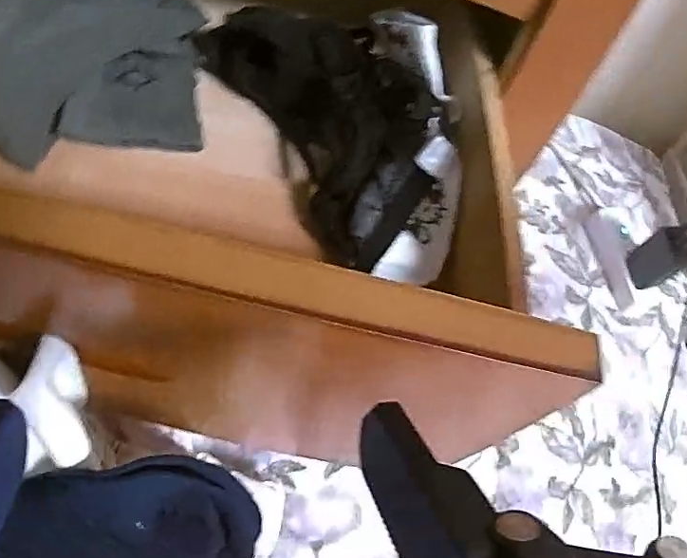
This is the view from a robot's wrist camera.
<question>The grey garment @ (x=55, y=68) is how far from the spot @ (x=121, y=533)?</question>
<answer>22.2 cm.</answer>
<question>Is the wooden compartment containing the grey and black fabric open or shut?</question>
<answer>It is open.</answer>
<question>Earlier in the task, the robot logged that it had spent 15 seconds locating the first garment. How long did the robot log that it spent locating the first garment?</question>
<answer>15 seconds</answer>
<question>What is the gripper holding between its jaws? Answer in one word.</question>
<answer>Nothing</answer>
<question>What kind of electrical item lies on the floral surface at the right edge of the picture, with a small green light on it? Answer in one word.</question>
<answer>Extension</answer>
